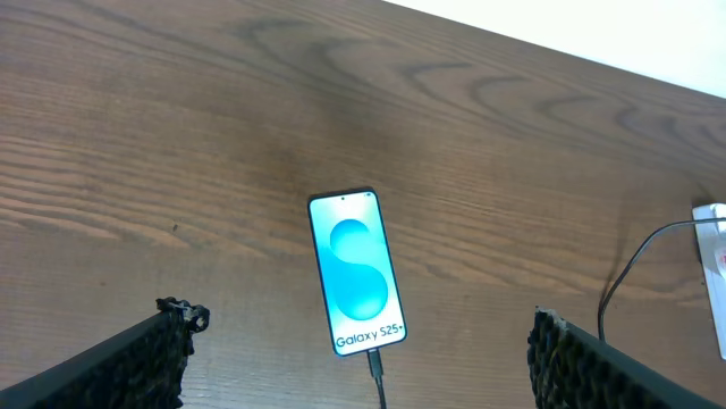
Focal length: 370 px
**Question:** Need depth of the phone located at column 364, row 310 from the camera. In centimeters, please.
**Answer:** Depth: 36.6 centimeters.

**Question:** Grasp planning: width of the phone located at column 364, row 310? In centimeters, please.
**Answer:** It measures about 7.5 centimeters.

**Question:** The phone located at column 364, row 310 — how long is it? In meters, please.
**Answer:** 0.160 meters end to end.

